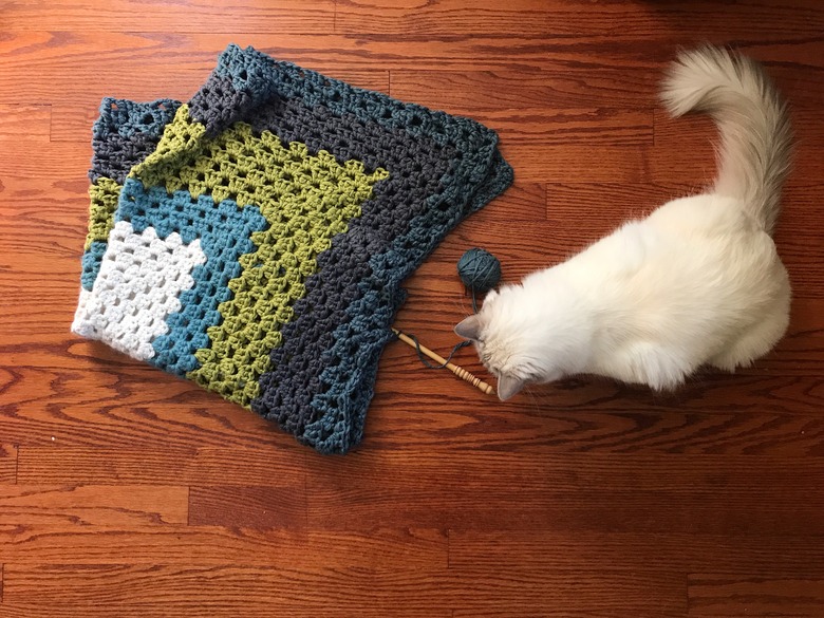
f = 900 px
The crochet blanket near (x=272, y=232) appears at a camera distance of 1261 millimeters.
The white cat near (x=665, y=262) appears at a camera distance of 1127 millimeters.
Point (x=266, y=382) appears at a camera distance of 1251 millimeters.
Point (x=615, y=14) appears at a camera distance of 1311 millimeters.
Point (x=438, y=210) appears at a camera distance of 1277 millimeters.
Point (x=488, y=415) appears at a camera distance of 1283 millimeters.
